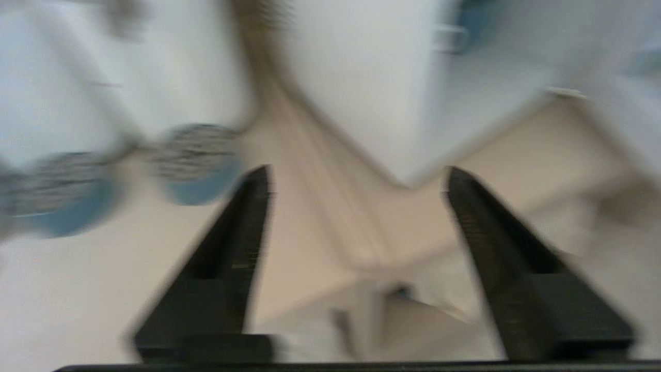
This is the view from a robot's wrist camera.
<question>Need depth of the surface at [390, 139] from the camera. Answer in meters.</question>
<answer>Its depth is about 0.413 m.</answer>
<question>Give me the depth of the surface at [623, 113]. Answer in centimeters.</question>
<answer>Estimated at 45.7 cm.</answer>
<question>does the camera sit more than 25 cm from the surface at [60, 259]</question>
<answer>yes</answer>
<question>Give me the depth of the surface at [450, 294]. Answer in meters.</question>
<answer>Estimated at 0.823 m.</answer>
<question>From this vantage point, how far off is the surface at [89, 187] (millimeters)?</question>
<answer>I'd say 472 mm.</answer>
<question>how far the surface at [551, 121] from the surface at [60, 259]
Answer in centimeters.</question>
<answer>approx 75.3 cm</answer>
